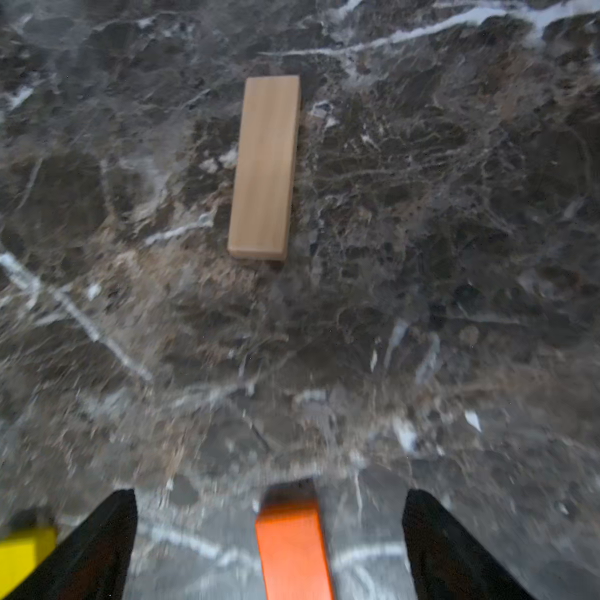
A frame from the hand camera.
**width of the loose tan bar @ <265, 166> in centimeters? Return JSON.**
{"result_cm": 3.1}

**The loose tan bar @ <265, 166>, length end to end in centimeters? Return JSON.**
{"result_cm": 9.2}

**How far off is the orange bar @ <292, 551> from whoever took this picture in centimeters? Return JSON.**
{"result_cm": 14.8}

